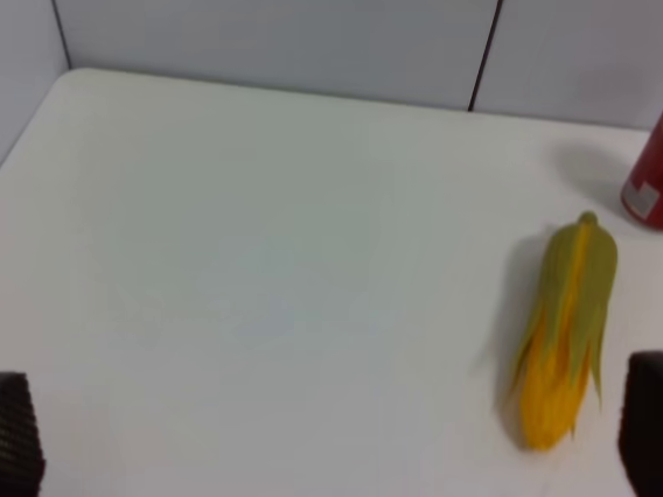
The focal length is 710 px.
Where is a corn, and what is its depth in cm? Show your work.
Pixel: (563, 328)
Edges: (527, 327), (603, 335)
Span in pixels = sqrt((603 - 527)^2 + (335 - 327)^2) = 76 px
Physical span: about 4.5 cm
Depth = focal length * physical span / span in pixels = 710 * 4.5 / 76 = 42.0 cm
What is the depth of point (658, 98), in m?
0.616
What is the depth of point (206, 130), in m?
0.593
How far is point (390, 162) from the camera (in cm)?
57.4
